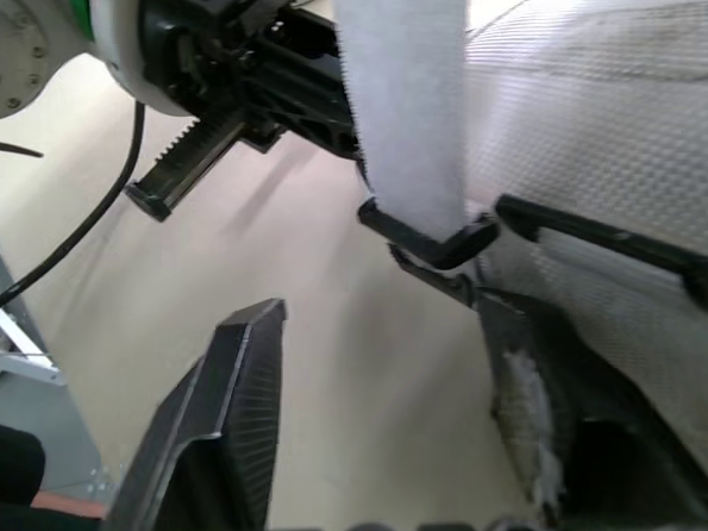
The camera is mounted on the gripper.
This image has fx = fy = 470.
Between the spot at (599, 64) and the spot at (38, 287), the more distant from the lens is the spot at (38, 287).
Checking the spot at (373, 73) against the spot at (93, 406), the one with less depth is the spot at (373, 73).
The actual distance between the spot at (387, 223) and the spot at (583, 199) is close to 4 centimeters.
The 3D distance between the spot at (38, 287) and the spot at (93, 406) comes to 9 centimeters.
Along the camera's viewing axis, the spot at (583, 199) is 7 centimeters out.
